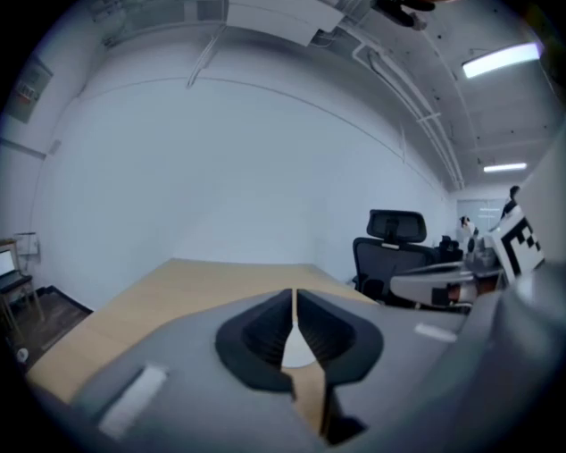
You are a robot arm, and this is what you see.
**does the camera sit more than 40cm from the chair at (395, 253)**
yes

**Is the plate at (298, 350) further back in the scene than pixel (198, 243)?**
no

**Give me the direct distance from the chair at (395, 253) to the plate at (298, 350). [centimetres] Leave out the unit.**
69.6

**Depth to pixel (203, 292), please. [centimetres] Leave out the unit.**
45.3

**distance from camera to pixel (364, 184)? [centimetres] Leave out the unit.**
116.0

**how far between pixel (198, 243) and pixel (323, 186)
[centimetres] Leave out the unit.**
97.5

**Say the depth of pixel (325, 239). [centimetres] Leave out the unit.**
104.1

